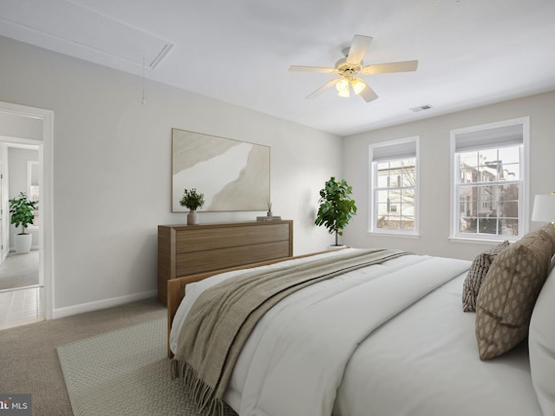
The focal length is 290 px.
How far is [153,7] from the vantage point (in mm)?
2192

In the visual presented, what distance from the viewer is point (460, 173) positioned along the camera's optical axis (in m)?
4.50

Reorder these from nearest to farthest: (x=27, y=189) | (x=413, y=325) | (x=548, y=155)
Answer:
(x=413, y=325) → (x=548, y=155) → (x=27, y=189)

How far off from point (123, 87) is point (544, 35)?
4.12 meters

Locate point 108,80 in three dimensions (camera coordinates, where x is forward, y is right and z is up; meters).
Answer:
(3.15, -1.85, 1.40)

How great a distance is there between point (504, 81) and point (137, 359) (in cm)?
470

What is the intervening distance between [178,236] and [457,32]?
3279 millimetres

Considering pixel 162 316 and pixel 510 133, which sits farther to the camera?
pixel 510 133

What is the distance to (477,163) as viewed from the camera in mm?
4371

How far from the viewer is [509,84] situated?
137 inches

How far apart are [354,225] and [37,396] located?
5098 mm

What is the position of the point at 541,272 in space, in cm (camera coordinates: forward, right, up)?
(106, 96, -23)

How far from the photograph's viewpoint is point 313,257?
2.62 meters

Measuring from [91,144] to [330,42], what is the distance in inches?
103

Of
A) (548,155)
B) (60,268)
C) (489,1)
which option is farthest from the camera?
(548,155)

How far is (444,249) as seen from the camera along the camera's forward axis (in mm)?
4572

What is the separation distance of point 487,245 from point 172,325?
4336 mm

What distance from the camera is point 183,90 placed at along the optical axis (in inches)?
147

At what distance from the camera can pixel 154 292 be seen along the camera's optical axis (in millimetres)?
3512

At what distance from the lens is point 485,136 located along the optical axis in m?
4.24

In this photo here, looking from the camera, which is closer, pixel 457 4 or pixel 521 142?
pixel 457 4

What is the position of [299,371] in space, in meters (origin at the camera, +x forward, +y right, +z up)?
(1.10, 0.09, -0.63)

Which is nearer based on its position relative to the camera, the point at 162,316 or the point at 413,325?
the point at 413,325
